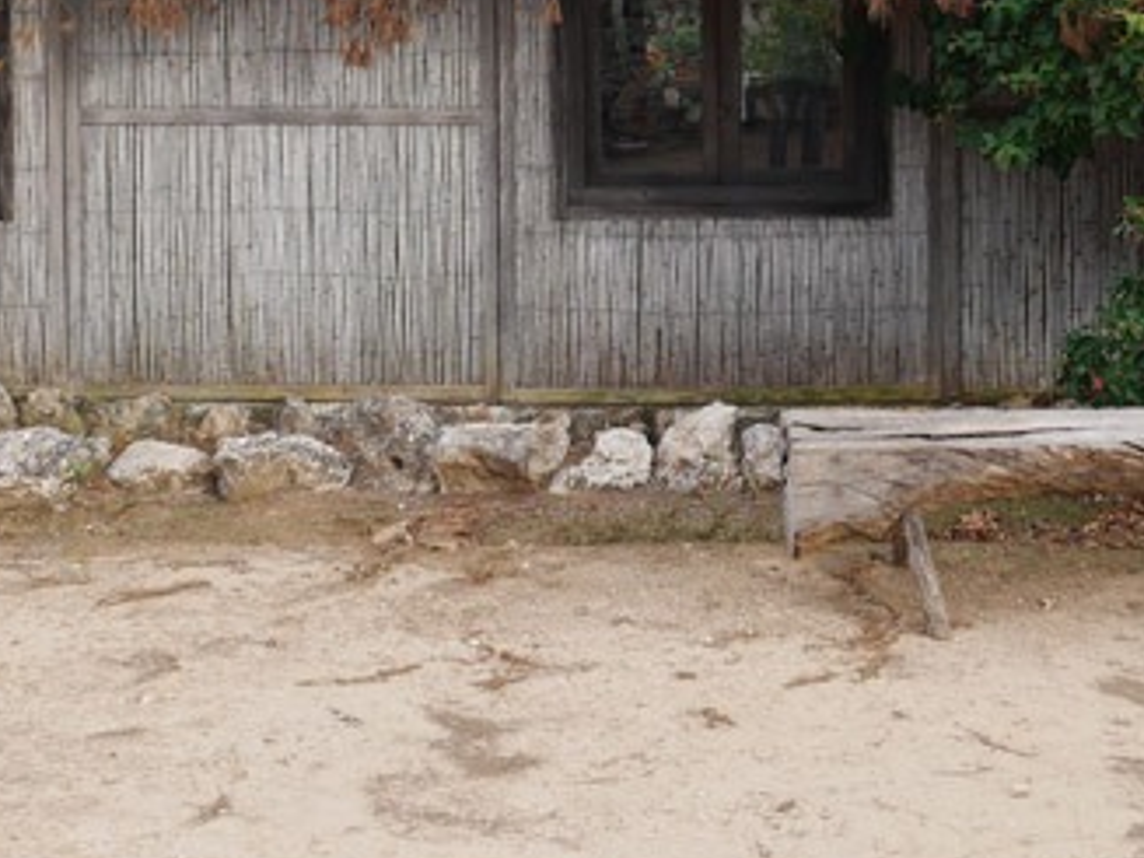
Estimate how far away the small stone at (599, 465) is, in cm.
753.1
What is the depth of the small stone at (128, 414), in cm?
811.7
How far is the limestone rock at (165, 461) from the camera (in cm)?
747.7
